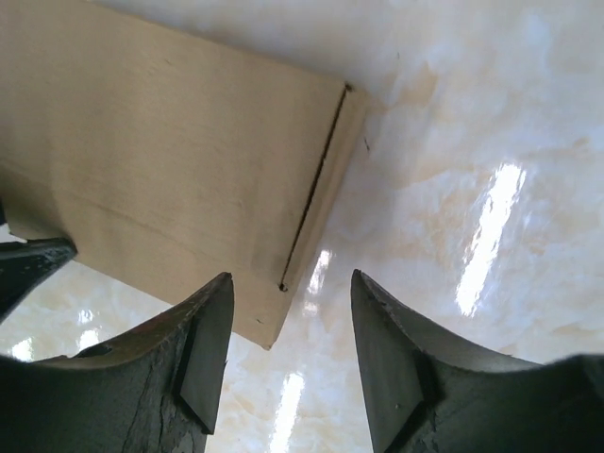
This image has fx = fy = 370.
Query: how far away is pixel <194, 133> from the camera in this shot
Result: 0.165 meters
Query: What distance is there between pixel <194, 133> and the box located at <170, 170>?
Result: 0.022 meters
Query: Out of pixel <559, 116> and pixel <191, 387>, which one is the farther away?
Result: pixel <559, 116>
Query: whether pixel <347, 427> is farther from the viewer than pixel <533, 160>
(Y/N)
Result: Y
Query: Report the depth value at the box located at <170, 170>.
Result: 0.174 meters
